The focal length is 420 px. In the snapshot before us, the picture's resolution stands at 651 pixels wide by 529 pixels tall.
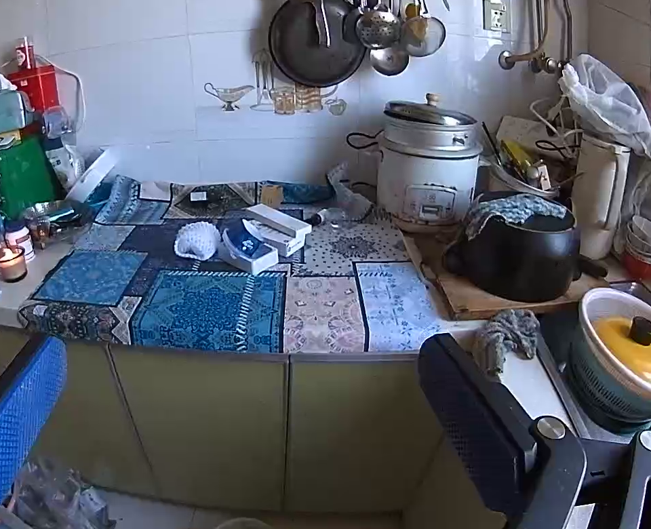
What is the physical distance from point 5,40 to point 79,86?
30.8 cm

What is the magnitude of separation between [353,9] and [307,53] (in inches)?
6.08

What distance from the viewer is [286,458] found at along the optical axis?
0.849 metres

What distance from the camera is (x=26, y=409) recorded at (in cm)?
7.6

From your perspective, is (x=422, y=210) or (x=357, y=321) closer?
(x=357, y=321)

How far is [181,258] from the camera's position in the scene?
82.3 centimetres

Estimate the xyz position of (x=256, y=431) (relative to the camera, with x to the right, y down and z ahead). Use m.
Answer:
(-0.127, 0.343, 0.796)

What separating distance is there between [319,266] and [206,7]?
685 millimetres

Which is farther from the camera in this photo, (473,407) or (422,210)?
(422,210)

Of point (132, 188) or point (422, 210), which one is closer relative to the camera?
point (422, 210)

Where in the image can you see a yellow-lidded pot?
(635, 360)

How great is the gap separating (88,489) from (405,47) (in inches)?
56.43

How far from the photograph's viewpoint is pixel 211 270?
78.1cm

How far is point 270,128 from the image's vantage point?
1.025m

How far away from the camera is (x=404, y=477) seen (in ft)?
2.990

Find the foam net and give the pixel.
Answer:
(196,239)

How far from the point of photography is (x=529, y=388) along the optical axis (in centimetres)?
53.1

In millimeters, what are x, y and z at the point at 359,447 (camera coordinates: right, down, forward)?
(85, 389, 831)

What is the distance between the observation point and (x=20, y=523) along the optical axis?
2.384ft
